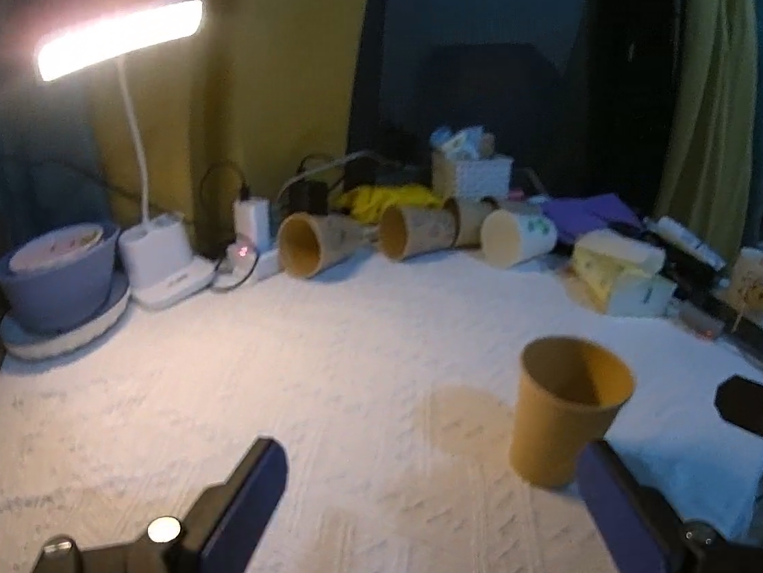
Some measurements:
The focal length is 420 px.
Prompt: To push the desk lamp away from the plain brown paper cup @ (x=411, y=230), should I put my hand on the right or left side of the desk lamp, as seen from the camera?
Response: Right.

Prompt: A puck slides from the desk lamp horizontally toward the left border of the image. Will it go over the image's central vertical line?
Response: No.

